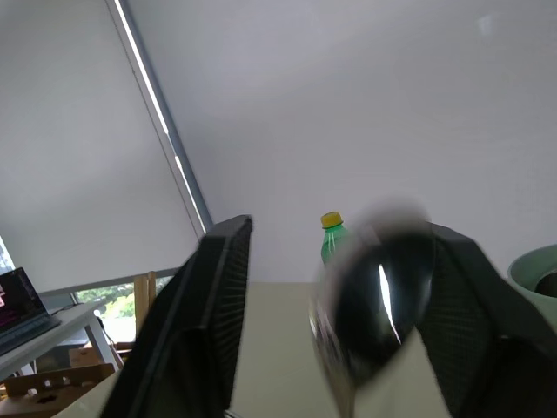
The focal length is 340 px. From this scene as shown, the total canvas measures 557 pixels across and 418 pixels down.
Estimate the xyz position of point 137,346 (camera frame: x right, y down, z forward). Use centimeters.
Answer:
(-2.6, 2.6, 6.4)

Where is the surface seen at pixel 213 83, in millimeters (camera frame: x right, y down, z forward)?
(-154, -319, 872)

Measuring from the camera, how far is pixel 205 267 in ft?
0.232

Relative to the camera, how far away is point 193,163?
3.236 feet

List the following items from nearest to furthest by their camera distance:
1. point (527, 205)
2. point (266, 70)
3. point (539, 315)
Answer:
point (539, 315)
point (527, 205)
point (266, 70)

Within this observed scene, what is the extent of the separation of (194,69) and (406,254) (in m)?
0.912

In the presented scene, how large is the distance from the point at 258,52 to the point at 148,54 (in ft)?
1.125

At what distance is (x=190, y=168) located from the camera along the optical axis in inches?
39.48

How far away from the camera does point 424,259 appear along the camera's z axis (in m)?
0.083

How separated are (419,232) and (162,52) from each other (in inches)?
38.71

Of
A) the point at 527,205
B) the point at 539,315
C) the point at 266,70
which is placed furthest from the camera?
the point at 266,70

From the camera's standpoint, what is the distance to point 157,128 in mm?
1001

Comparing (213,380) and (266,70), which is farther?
(266,70)

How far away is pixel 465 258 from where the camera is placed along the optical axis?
75mm

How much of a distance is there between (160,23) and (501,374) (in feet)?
3.349

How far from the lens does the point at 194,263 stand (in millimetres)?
73

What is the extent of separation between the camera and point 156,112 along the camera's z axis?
3.233 feet

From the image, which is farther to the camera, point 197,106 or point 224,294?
point 197,106

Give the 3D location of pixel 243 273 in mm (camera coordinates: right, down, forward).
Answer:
(-8, 16, 86)

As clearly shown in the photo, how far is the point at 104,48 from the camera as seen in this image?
98.6cm

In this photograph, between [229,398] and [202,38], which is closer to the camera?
[229,398]

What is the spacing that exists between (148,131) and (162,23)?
29.8 centimetres

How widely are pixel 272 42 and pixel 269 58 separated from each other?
35mm
